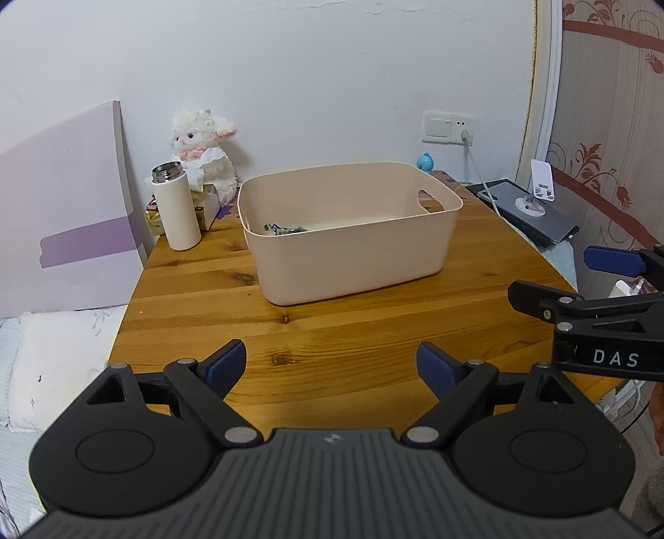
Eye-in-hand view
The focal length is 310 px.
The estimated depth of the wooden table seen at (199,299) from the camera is 42.2 centimetres.
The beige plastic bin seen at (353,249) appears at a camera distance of 35.8 centimetres.
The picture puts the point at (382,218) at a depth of 57.8 centimetres.
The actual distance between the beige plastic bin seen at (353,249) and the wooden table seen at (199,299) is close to 23.6 centimetres.
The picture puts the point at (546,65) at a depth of 63.7 centimetres.
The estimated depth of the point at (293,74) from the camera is 62.3 centimetres.
